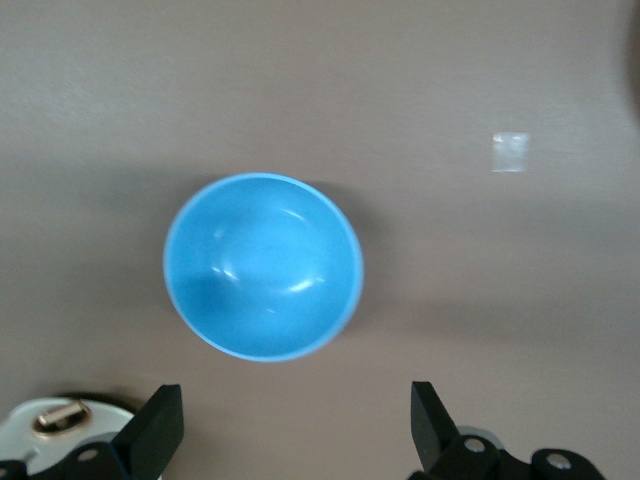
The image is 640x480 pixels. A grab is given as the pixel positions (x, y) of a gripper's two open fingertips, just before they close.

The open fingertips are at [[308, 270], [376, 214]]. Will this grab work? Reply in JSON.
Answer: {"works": true}

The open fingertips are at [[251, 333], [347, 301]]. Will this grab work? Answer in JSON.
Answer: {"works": false, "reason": "too_narrow"}

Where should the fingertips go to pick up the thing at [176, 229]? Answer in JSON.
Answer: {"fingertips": [[176, 209], [270, 261]]}

